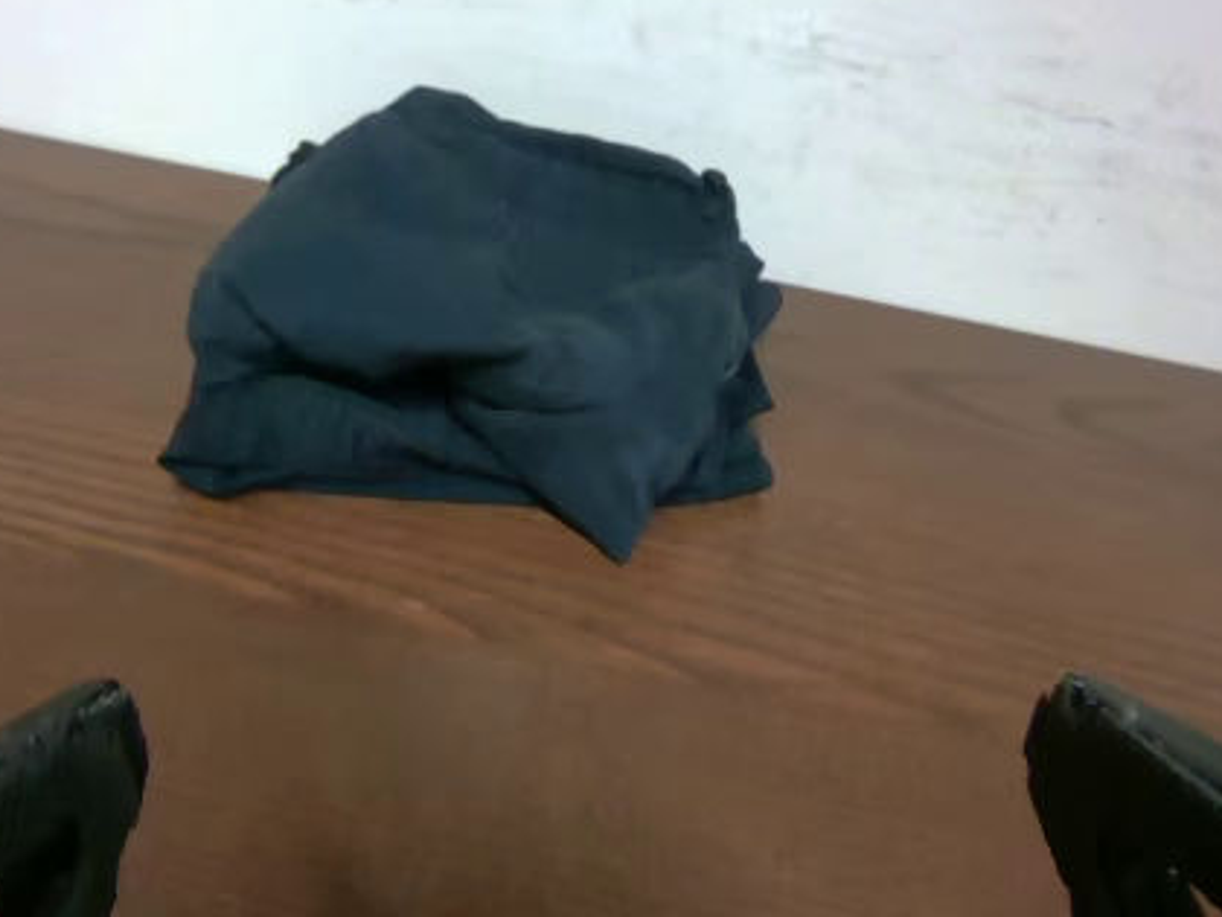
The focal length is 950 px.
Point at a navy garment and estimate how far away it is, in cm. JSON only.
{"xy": [484, 304], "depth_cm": 36.1}
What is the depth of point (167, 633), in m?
0.296
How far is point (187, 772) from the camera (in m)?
0.258
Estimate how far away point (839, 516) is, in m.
0.412
